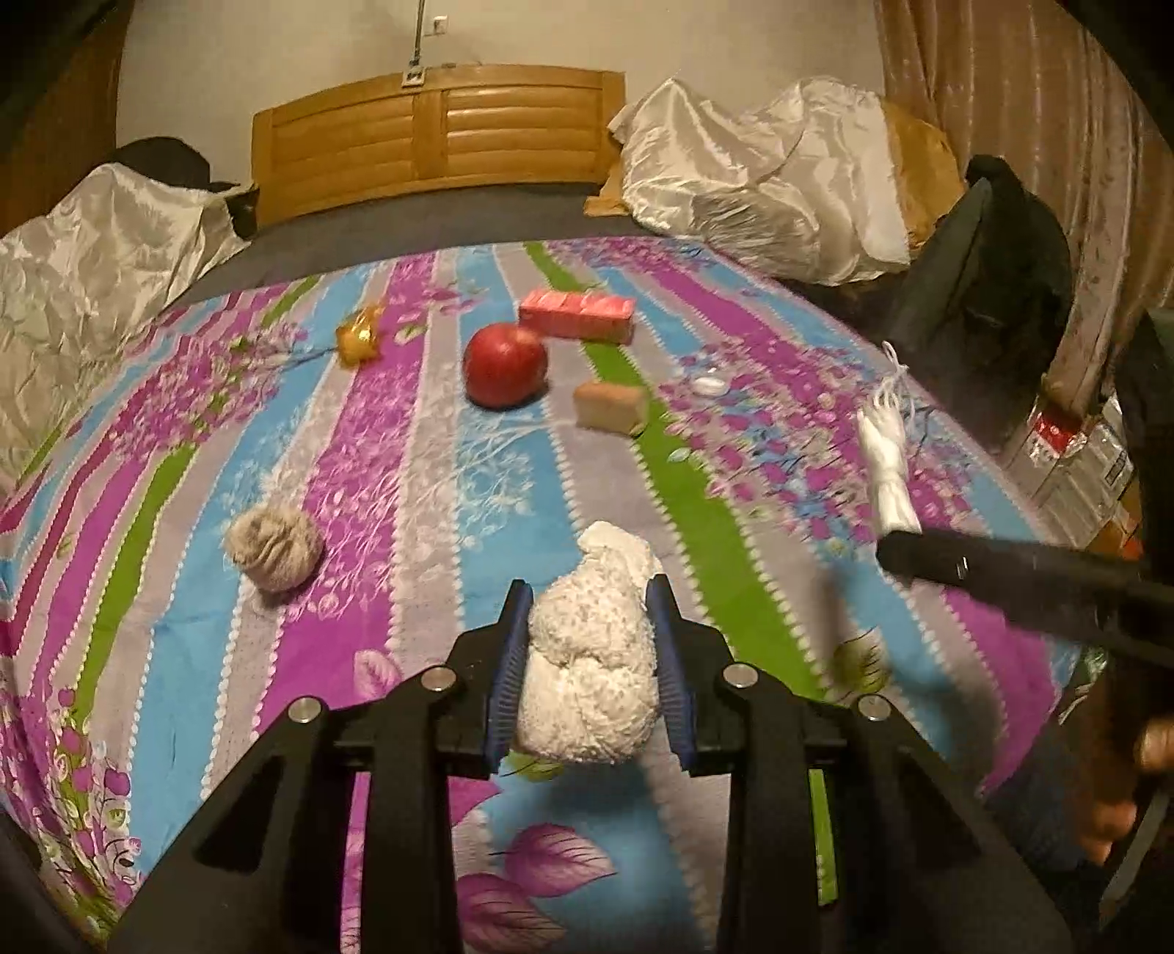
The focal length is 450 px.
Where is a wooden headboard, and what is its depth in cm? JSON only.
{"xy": [348, 144], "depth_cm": 117.2}
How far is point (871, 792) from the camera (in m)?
0.046
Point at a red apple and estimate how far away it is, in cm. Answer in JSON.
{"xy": [503, 356], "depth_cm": 37.1}
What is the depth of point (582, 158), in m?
1.460
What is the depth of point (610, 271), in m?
0.707
